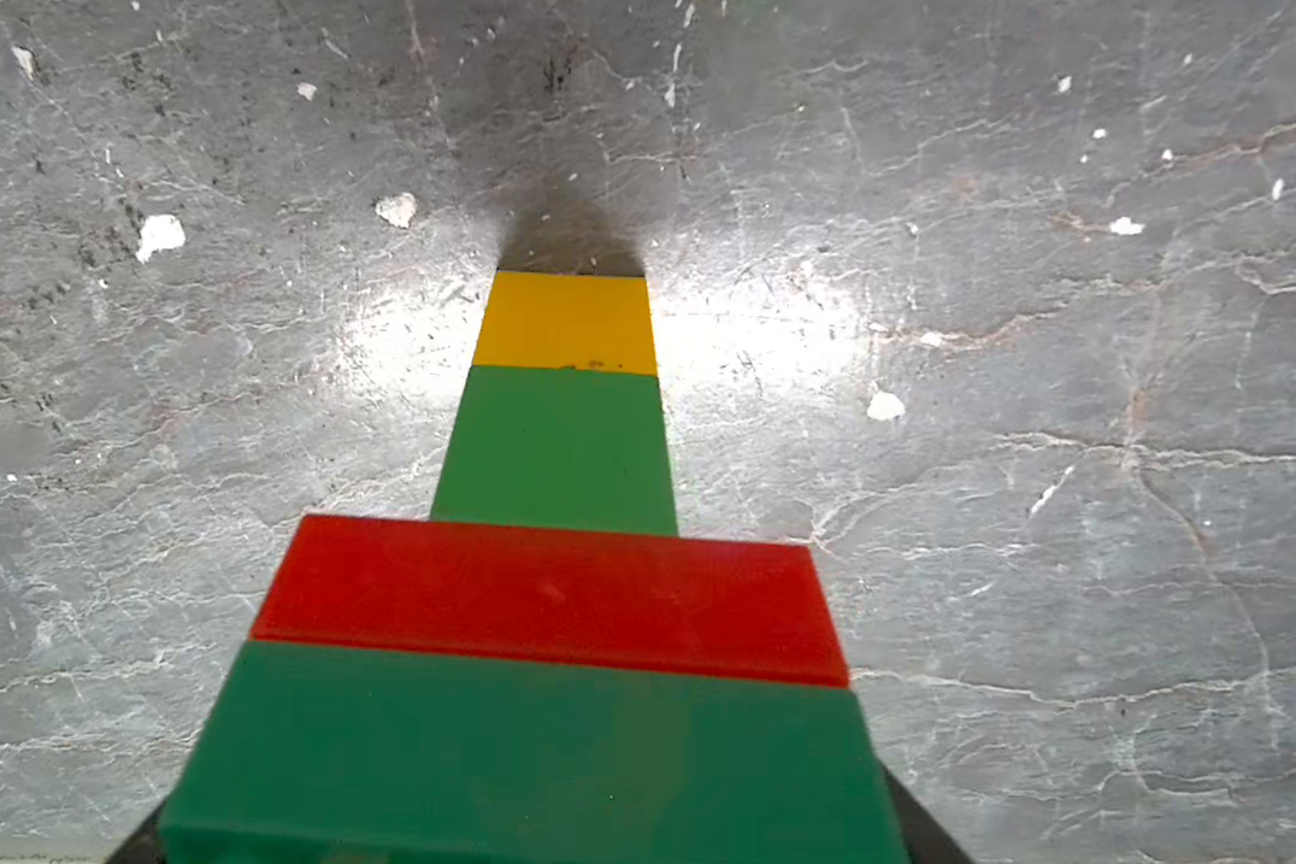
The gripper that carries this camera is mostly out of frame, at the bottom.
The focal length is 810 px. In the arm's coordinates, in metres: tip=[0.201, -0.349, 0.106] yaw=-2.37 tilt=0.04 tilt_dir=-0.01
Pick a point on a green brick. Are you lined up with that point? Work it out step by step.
Green brick: at (555, 448)
Going straight down, the gripper lands at: (534, 808)
Error right in the picture ≈ 0.002 m
Error up in the picture ≈ 0.024 m
Picture right, in the arm's axes = (cos(yaw), sin(yaw)) = (cos(-2.37), sin(-2.37)) = (-0.717, -0.697)
Picture up, in the arm's axes = (-sin(yaw), cos(yaw)) = (0.697, -0.717)
Move = error right × picture right + error up × picture up = 0.002 × (-0.717, -0.697) + 0.024 × (0.697, -0.717) = (0.015, -0.019) m
Target = tip + move = (0.201, -0.349) + (0.015, -0.019) = (0.216, -0.368) m
Length of the move = √(0.015² + (-0.019)²) = 0.024 m
Lined up (within 0.02 m)? 0.024 ≥ 0.02, so no
